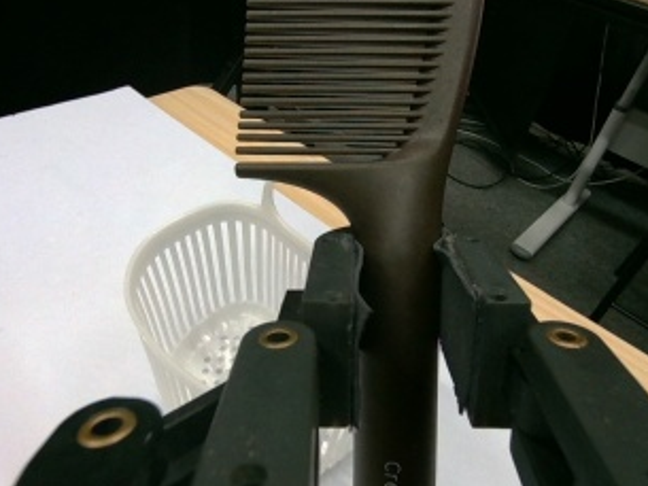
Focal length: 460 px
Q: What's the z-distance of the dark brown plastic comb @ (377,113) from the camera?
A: The depth is 8.0 cm.
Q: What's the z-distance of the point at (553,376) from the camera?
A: The depth is 5.8 cm.
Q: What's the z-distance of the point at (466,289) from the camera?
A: The depth is 7.4 cm.
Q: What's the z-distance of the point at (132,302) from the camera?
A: The depth is 21.3 cm.
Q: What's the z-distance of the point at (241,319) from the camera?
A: The depth is 31.1 cm.
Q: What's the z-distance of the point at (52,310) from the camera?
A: The depth is 31.5 cm.
